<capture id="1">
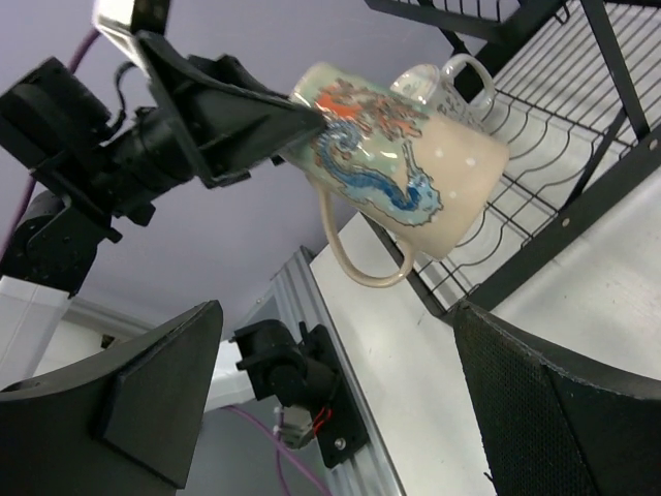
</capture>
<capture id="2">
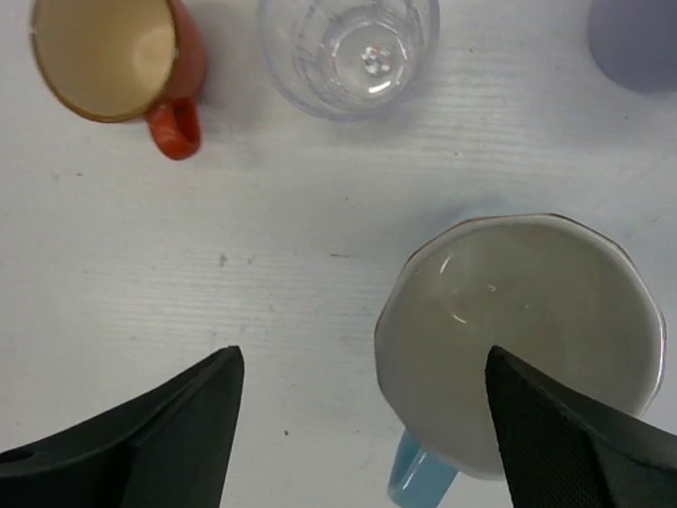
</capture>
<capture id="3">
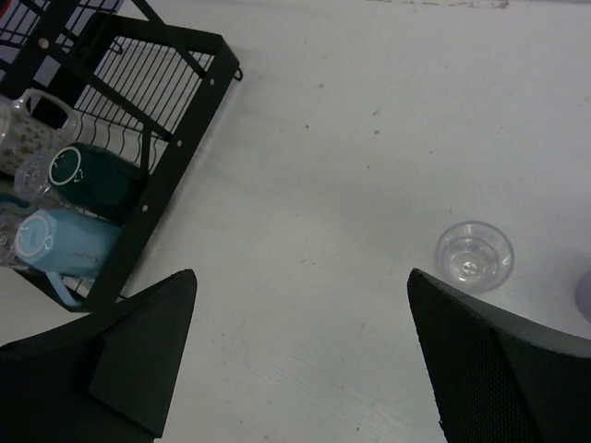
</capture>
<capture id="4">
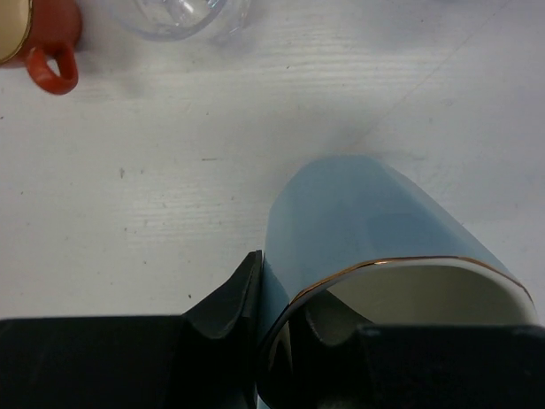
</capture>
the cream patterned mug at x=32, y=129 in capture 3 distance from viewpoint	48.3 cm.
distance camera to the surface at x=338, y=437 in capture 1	49.4 cm.
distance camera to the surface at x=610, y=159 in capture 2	23.6 cm.
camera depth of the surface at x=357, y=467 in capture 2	28.4 cm.
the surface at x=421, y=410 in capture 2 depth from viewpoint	15.6 cm.
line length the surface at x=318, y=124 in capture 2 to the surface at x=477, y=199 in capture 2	8.5 cm.
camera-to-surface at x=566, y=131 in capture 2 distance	23.8 cm.
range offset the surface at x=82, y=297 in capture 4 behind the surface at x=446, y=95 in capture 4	7.3 cm.
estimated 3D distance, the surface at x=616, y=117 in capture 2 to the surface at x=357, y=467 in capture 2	22.1 cm.
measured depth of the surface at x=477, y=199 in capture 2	25.0 cm.
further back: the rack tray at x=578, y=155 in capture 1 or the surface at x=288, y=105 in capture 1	The rack tray at x=578, y=155 in capture 1.
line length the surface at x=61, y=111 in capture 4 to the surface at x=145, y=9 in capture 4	8.7 cm.
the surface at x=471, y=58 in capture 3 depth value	43.0 cm.
